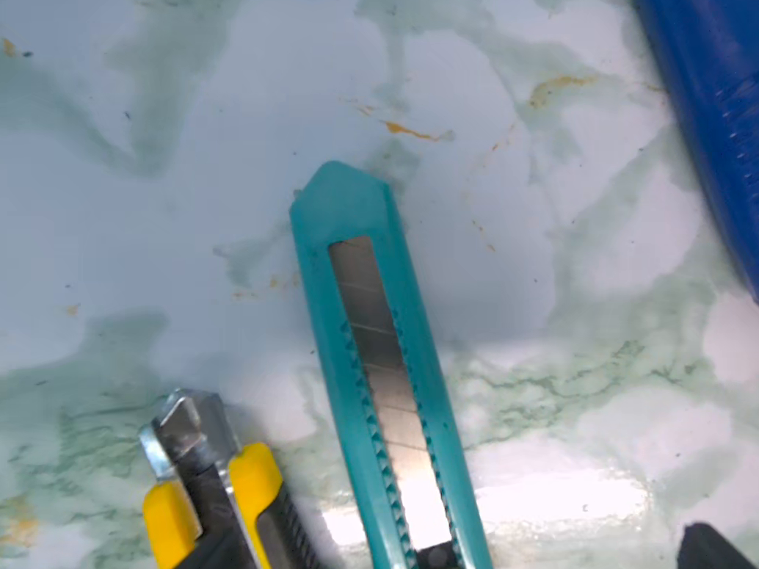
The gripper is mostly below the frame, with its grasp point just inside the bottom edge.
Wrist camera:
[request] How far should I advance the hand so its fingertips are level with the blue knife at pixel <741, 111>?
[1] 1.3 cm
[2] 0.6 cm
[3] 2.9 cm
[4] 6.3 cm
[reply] 4
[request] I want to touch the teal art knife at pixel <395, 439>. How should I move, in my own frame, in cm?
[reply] Left by 1.4 cm; up by 0.1 cm; forward by 2.6 cm.
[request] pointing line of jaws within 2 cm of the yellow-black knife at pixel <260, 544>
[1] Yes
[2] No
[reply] 2
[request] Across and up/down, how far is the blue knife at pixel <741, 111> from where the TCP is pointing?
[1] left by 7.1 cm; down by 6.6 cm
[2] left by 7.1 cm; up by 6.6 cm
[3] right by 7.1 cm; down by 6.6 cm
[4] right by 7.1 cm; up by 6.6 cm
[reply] 4
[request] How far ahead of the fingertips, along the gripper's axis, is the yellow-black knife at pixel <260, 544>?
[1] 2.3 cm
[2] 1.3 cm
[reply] 2
